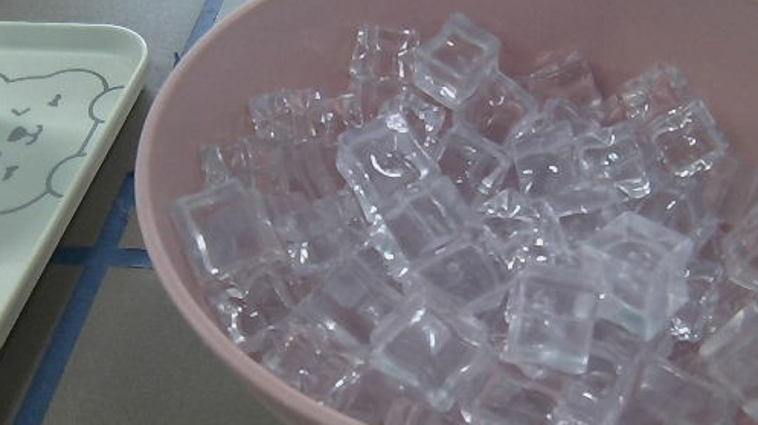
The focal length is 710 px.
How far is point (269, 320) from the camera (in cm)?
18.3
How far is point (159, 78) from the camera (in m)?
0.362
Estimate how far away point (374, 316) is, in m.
0.186
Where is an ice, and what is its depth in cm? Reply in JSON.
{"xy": [461, 54], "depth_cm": 25.1}
